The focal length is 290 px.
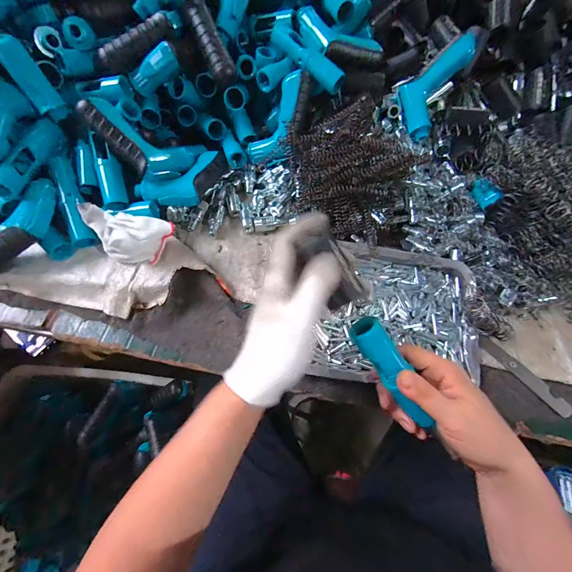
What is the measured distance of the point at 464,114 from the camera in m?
0.435

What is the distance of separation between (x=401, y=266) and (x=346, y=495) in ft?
1.416

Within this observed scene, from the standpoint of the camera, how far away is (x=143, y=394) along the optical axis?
595 mm

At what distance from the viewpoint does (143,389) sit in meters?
0.597

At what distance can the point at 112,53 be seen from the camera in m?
0.382

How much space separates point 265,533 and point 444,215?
0.523 metres

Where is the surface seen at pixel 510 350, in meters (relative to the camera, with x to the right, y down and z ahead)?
(0.302, 0.087, 0.397)

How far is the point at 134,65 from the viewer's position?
1.299 feet

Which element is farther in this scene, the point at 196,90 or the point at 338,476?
the point at 338,476

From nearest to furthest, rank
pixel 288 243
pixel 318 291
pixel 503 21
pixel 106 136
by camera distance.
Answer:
pixel 318 291 < pixel 288 243 < pixel 106 136 < pixel 503 21

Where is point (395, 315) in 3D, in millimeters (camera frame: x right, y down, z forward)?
(146, 40, 393)

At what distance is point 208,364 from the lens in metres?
0.374

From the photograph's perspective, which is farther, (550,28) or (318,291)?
(550,28)

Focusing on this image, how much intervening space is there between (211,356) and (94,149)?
322mm

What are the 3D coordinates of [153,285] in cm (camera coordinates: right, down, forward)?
(-17.1, 0.0, 38.0)

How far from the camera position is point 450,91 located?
47.5 cm

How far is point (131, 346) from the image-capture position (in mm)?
383

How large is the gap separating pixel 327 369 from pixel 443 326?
0.546 ft

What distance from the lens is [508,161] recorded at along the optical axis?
39.7 centimetres

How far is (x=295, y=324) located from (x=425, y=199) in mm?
321

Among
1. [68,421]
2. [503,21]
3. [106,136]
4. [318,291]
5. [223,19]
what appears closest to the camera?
[318,291]

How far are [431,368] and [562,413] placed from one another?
0.239 m

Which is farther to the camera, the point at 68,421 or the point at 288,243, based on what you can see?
the point at 68,421
